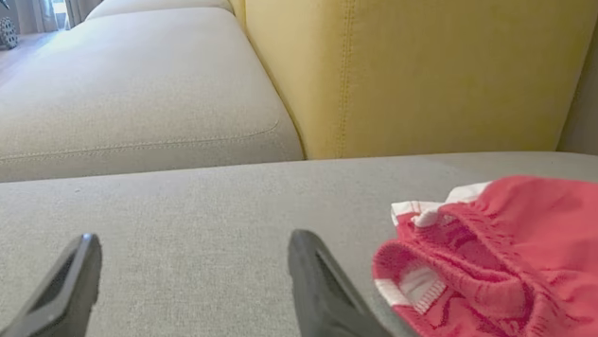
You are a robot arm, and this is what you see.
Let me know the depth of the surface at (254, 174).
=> Approximately 44.7 centimeters.
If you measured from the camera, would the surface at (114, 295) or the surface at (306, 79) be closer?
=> The surface at (114, 295).
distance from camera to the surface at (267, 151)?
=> Approximately 66.8 centimeters.
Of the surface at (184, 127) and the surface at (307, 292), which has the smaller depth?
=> The surface at (307, 292).
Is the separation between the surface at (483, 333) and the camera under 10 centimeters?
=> No.
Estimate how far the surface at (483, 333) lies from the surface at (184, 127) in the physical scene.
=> Approximately 49.5 centimeters.
